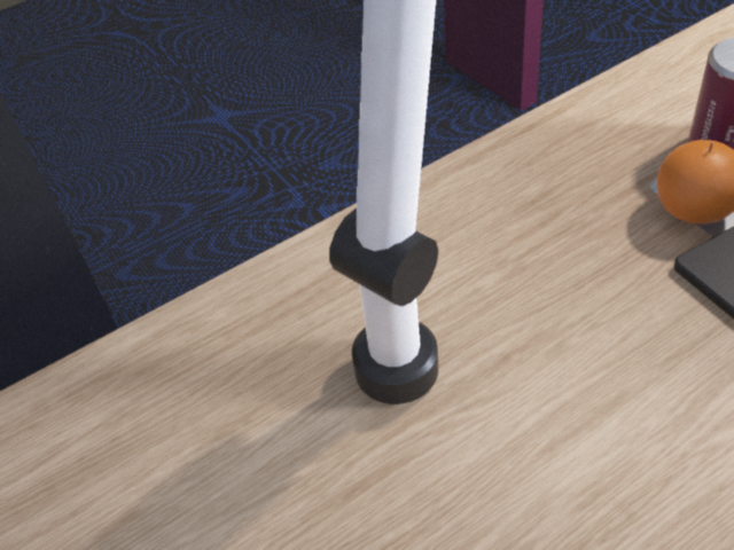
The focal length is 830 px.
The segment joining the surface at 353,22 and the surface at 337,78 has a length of 12.0 inches.
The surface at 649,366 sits 26.6 inches from the camera.
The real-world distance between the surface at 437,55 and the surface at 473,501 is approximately 79.0 inches.
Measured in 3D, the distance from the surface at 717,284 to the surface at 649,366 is 4.0 inches.
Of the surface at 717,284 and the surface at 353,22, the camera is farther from the surface at 353,22.
